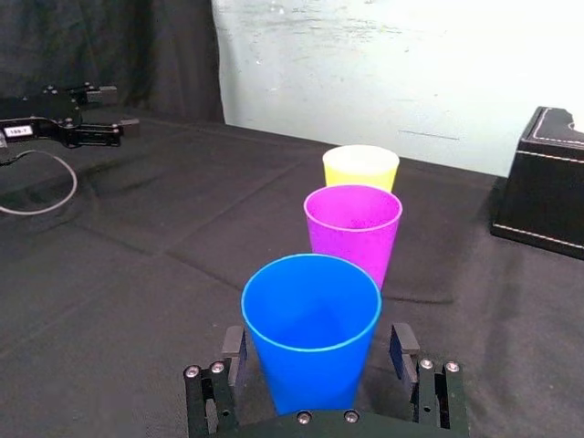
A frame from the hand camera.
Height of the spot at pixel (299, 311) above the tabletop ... 5 centimeters
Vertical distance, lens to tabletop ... 20 centimeters
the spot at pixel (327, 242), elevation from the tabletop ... 7 centimeters
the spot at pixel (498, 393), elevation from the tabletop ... 0 centimeters
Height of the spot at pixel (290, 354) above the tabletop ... 8 centimeters
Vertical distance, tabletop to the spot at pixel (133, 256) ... 0 centimeters
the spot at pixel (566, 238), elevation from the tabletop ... 2 centimeters
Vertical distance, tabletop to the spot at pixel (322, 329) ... 3 centimeters
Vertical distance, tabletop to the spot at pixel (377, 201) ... 7 centimeters
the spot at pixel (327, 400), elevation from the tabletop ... 4 centimeters
